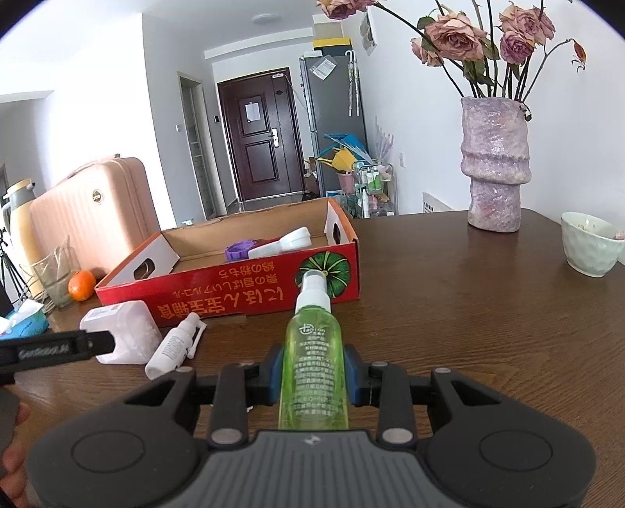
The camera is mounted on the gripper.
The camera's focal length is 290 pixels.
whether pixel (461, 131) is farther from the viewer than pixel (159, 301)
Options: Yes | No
Yes
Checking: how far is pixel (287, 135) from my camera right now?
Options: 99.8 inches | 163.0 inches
163.0 inches
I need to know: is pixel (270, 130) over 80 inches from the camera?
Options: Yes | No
Yes
